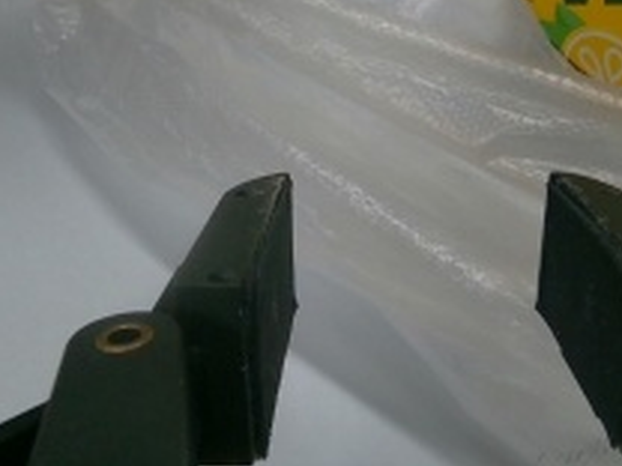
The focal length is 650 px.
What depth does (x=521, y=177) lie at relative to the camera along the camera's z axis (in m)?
0.173

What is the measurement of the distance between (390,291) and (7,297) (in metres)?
0.110

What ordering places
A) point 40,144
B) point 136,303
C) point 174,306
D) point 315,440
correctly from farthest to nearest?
point 40,144
point 136,303
point 315,440
point 174,306

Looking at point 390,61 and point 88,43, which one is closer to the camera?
point 390,61

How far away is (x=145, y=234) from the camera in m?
0.196

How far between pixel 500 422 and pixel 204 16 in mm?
171

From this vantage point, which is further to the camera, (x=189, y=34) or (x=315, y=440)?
(x=189, y=34)

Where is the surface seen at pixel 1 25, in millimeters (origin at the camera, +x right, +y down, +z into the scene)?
(-121, -82, 267)

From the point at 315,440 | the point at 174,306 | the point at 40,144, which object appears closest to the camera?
the point at 174,306

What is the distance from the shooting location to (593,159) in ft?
0.543

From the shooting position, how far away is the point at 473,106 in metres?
0.186

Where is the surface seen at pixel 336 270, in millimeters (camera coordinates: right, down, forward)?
(7, 10, 173)

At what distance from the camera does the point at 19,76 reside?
0.247 meters

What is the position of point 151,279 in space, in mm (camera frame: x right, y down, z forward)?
(-44, 13, 187)

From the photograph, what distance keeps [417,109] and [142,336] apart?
0.142 meters

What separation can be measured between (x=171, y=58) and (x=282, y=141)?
0.193 ft

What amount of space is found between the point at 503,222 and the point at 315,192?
0.054 m

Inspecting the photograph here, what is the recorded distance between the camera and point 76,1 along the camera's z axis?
0.850 ft

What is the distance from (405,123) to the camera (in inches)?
7.56

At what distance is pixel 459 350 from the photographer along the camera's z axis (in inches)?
6.06

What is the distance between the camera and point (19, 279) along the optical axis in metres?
0.197

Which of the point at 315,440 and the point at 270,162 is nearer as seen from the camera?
the point at 315,440

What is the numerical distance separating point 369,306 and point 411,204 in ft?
0.104
